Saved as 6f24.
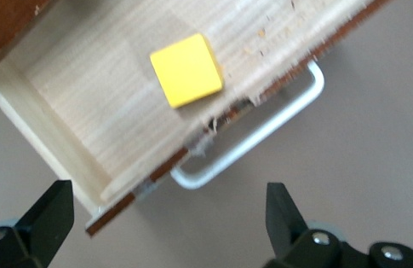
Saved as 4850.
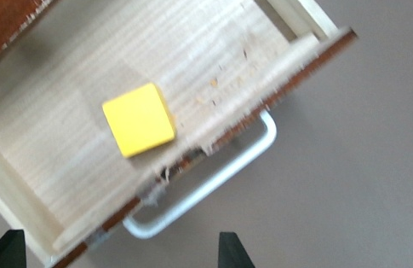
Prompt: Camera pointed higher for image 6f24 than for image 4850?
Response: no

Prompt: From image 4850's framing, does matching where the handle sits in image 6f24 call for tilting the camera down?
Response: yes

